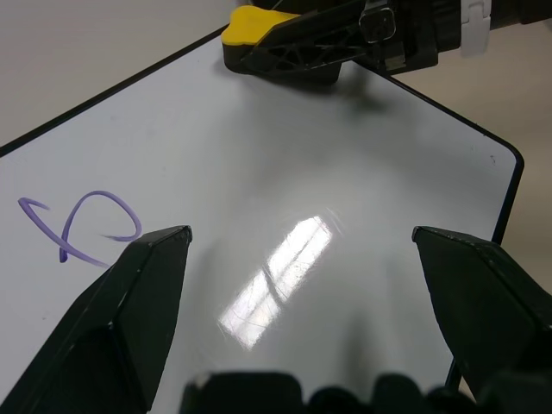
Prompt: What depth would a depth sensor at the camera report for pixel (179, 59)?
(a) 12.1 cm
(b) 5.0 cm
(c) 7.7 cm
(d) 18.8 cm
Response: d

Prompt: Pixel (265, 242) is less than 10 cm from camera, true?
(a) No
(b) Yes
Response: a

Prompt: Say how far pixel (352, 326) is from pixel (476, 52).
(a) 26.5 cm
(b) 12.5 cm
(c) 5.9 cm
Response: b

